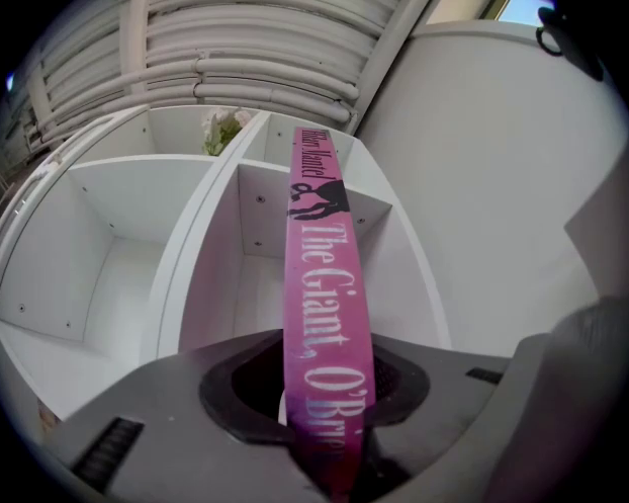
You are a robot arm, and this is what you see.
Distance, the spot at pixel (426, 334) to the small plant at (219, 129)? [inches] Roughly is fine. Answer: 23
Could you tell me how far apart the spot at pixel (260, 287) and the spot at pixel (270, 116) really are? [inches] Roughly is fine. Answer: 18
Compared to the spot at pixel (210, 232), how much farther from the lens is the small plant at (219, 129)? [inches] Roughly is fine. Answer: 6
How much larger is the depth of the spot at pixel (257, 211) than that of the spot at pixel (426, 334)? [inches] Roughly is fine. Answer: 3
